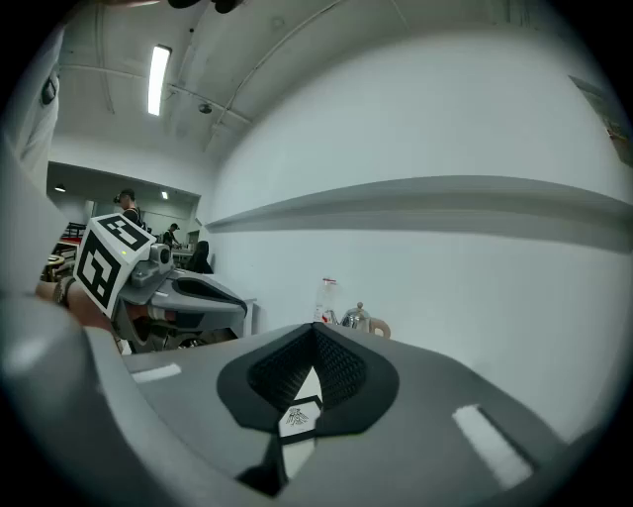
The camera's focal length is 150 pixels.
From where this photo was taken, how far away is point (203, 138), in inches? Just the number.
102.2
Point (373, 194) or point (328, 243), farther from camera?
point (328, 243)
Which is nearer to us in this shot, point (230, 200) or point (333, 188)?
point (333, 188)
